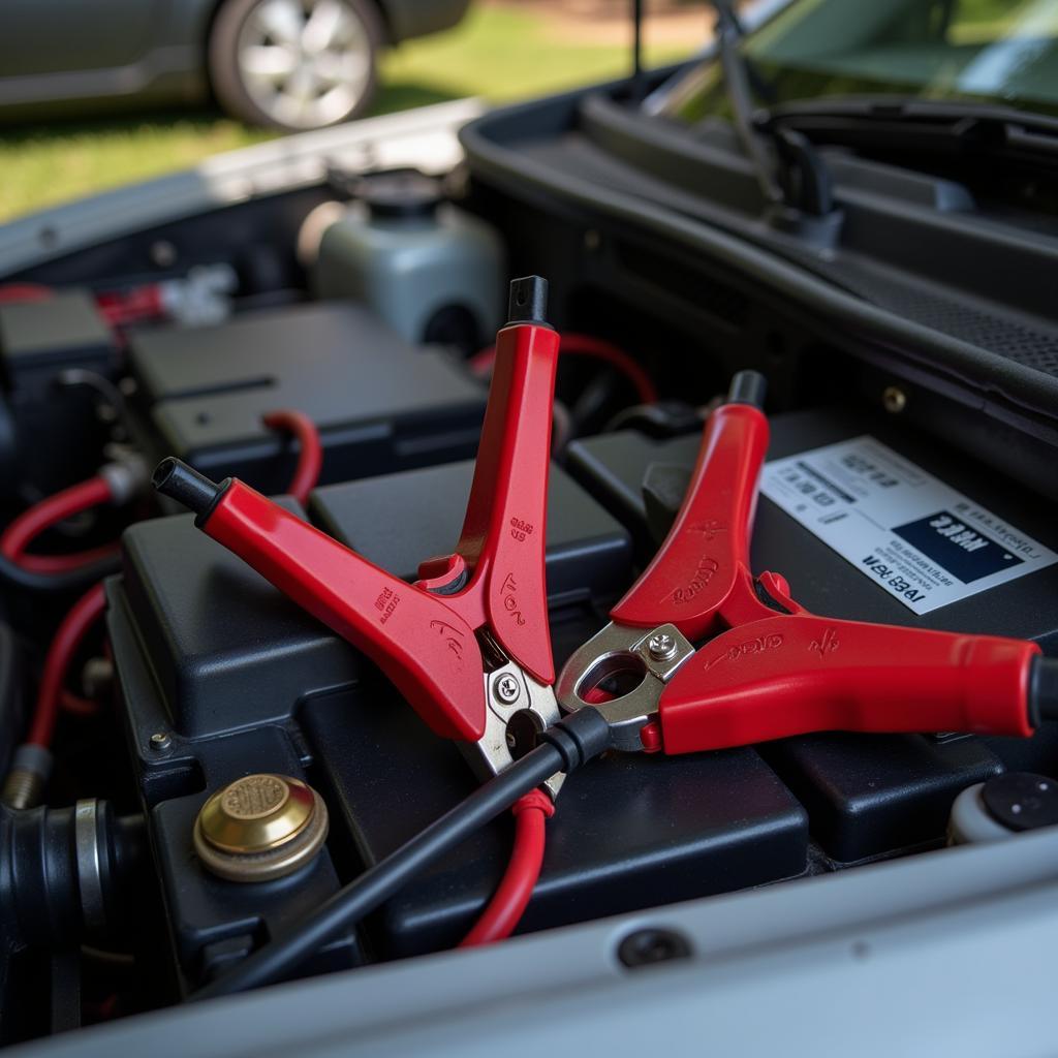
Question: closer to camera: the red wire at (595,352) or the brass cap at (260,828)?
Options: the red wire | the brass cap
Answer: the brass cap

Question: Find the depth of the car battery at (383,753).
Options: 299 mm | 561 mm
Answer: 561 mm

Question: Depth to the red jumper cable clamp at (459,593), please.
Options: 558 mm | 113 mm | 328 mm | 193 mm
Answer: 558 mm

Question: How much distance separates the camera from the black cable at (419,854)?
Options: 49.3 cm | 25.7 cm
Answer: 49.3 cm

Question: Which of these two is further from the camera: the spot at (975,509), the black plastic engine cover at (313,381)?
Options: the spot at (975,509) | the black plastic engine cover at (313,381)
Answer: the black plastic engine cover at (313,381)

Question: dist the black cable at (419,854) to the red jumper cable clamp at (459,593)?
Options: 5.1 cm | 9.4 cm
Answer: 9.4 cm

